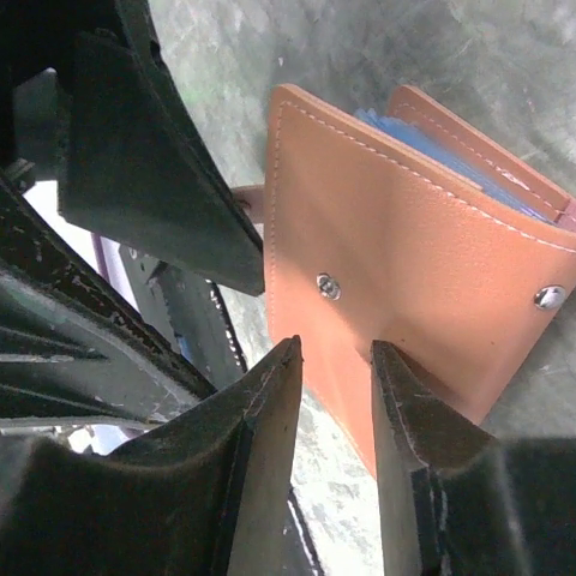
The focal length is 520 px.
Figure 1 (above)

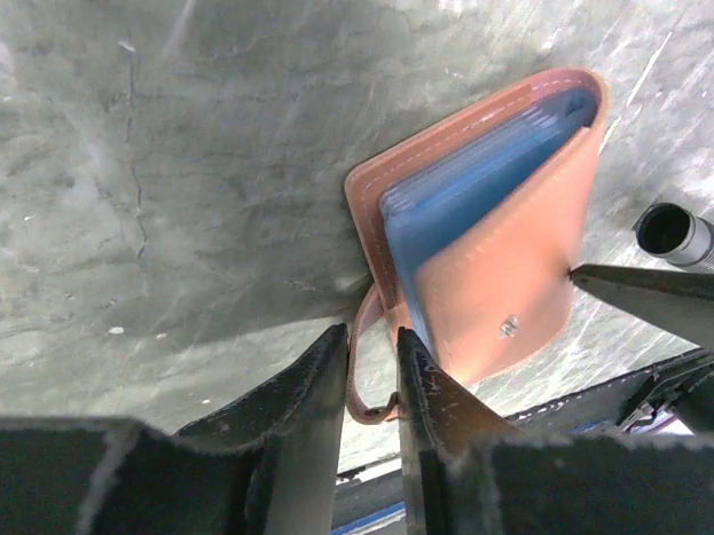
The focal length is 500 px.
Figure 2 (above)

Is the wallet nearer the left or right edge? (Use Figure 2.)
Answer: right
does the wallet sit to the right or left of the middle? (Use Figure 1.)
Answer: right
